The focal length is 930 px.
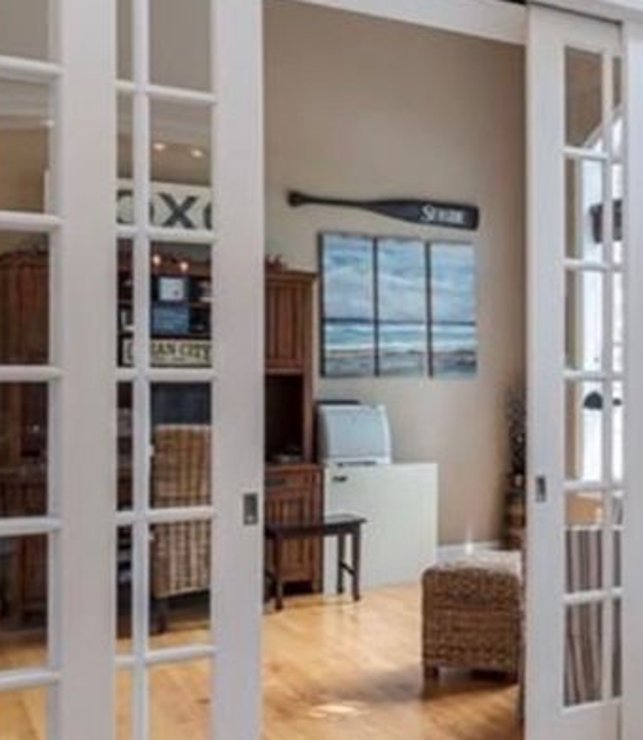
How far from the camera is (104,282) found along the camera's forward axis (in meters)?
2.04

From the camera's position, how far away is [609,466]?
2.81 m

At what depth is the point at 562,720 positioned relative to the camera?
2.73m

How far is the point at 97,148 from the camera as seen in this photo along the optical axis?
2.04 m

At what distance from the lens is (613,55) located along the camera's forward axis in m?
2.80

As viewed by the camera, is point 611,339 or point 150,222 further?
point 611,339

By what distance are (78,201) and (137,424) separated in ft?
1.70

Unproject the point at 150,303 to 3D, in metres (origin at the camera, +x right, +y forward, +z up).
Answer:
(-0.40, 2.15, 0.15)

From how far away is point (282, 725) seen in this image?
332cm

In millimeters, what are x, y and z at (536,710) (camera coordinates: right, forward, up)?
(610, 2681, -971)

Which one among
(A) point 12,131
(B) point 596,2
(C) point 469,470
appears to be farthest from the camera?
(C) point 469,470

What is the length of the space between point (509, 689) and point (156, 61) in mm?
2757

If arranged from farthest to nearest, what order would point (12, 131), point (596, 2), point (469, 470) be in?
point (469, 470) → point (596, 2) → point (12, 131)

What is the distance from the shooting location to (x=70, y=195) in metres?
2.01

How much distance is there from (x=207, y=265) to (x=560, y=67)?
1241 millimetres

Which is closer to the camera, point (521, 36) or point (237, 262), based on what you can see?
point (237, 262)

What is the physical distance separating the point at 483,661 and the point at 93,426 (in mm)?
2287

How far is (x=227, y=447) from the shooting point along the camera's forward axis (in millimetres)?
2236

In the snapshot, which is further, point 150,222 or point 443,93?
point 443,93

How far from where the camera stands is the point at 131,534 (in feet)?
6.93

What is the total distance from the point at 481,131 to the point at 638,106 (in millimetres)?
3684

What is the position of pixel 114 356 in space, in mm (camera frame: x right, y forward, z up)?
(-463, 2052, 30)

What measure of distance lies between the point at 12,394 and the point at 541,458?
4.86ft
